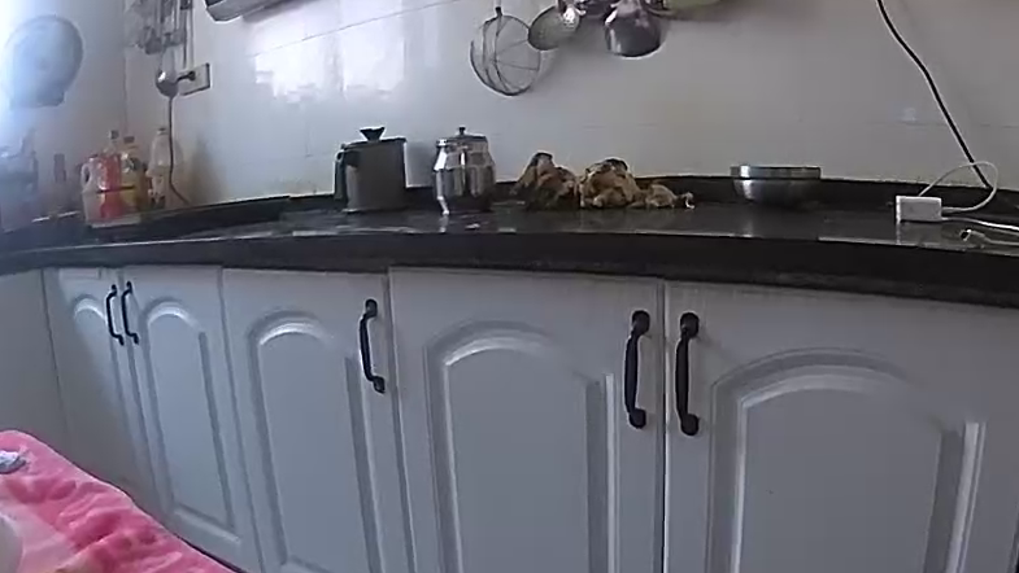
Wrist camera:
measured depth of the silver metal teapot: 130.5 cm
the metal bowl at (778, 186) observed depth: 111.5 cm
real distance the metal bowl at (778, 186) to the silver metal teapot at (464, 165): 52.3 cm
